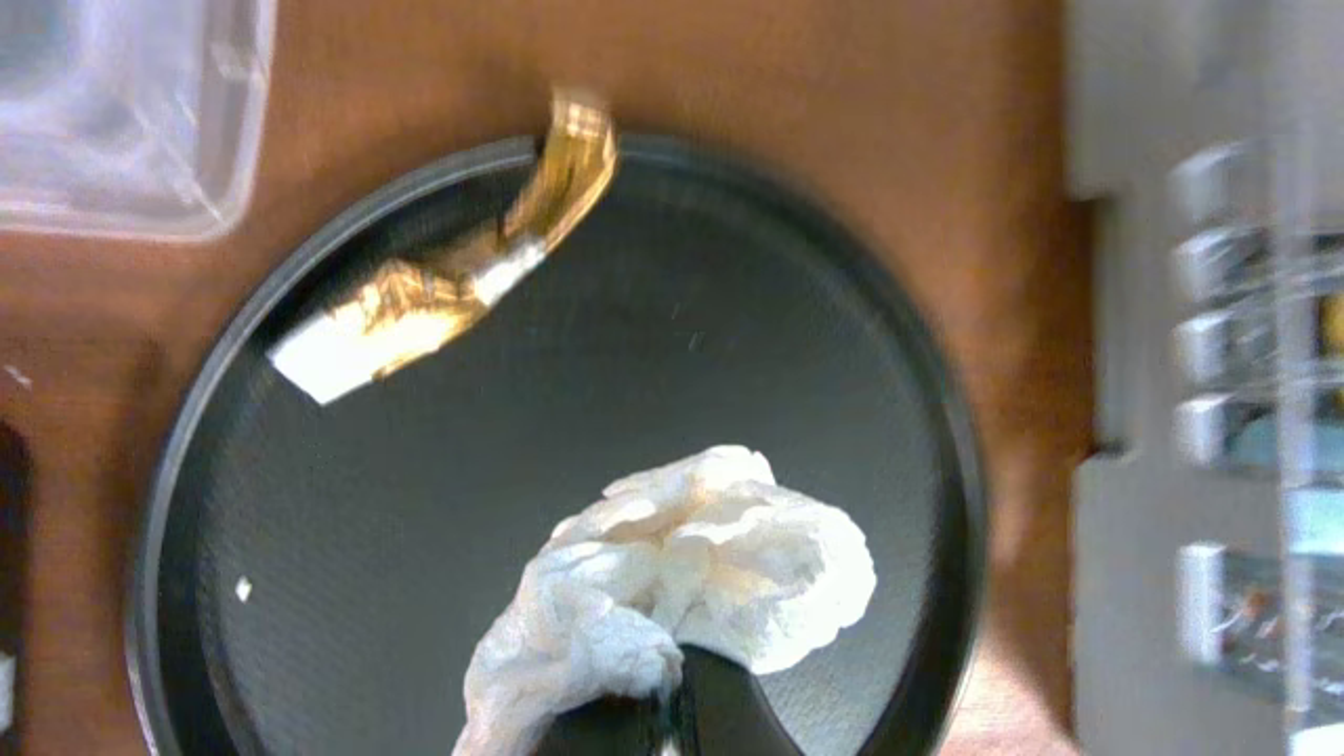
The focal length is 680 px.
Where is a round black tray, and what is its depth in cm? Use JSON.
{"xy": [841, 379], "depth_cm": 34.0}
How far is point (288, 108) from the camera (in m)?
0.277
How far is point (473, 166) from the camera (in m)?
0.274
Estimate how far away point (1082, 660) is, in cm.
37.5
